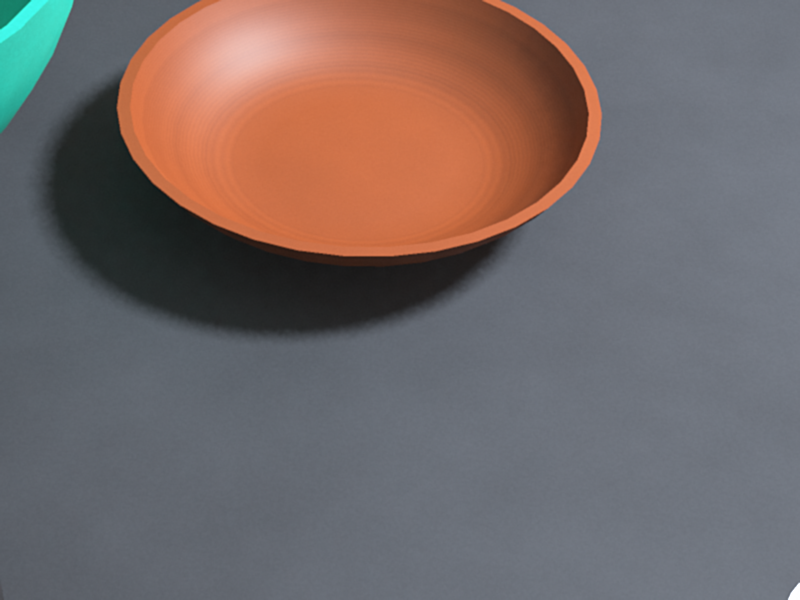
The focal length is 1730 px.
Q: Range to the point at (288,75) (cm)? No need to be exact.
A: 44 cm
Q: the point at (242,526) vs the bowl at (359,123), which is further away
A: the bowl at (359,123)
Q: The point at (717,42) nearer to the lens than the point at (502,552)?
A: no
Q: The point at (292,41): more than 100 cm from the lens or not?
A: no
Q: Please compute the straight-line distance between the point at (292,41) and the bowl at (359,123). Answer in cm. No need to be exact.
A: 3 cm
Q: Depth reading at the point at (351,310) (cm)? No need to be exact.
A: 39 cm
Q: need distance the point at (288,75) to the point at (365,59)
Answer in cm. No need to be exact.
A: 2 cm
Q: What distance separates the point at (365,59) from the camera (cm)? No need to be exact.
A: 45 cm
